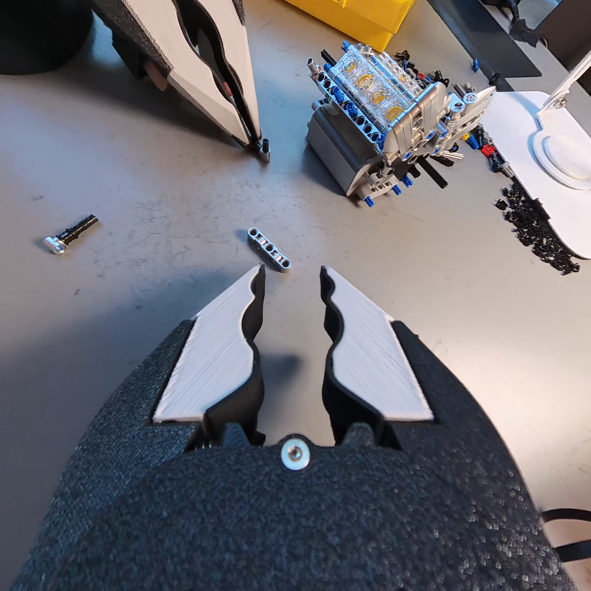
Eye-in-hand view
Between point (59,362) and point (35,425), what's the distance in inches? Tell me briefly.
Just about 1.2 in.
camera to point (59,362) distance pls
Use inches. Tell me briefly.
Around 5.2 in.
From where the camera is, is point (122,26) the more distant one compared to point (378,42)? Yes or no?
No
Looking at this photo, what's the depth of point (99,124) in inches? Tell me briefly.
7.3 in or so.
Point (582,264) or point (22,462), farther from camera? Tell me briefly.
Point (582,264) sits farther back.
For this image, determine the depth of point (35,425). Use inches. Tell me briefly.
4.8 in.
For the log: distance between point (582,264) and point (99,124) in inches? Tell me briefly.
Approximately 17.3 in.
